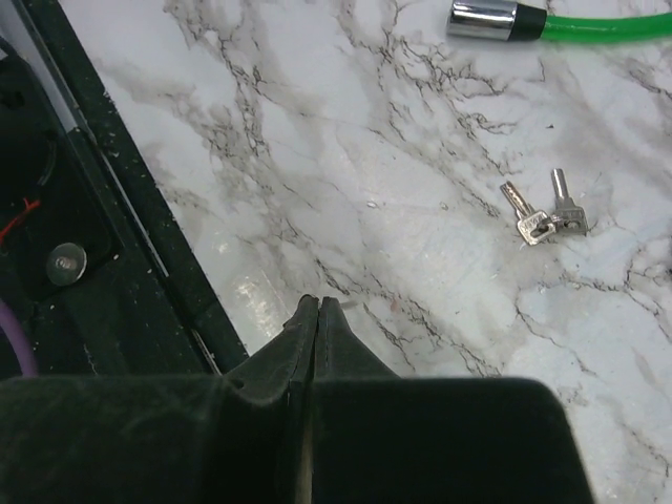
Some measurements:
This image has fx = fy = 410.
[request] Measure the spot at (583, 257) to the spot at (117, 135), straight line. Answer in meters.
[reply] about 0.327 m
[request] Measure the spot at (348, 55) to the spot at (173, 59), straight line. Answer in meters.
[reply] about 0.133 m
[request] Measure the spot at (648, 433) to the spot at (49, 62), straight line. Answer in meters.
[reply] about 0.482 m
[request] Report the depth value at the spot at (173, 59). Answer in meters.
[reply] about 0.309 m
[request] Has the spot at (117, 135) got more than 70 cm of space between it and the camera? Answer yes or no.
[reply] no
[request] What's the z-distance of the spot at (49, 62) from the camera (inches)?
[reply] about 13.0 in
